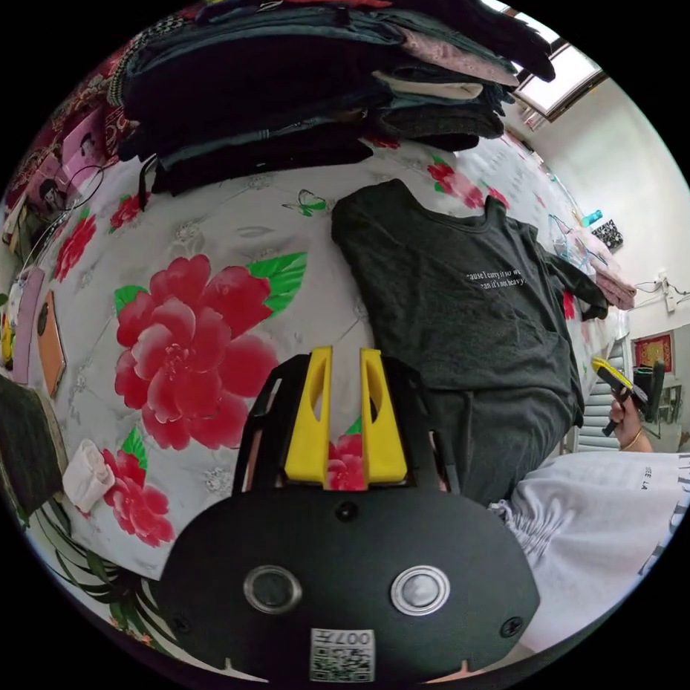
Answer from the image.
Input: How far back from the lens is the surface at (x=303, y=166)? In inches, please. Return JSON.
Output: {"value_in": 10.0}
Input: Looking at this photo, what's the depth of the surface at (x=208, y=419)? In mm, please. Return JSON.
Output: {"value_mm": 175}
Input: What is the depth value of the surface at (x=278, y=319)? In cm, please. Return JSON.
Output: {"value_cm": 20.7}
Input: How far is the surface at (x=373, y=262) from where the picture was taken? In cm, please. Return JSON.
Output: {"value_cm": 22.7}
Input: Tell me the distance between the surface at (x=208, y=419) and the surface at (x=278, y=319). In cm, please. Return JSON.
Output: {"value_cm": 12.5}
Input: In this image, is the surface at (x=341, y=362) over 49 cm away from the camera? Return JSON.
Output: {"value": false}
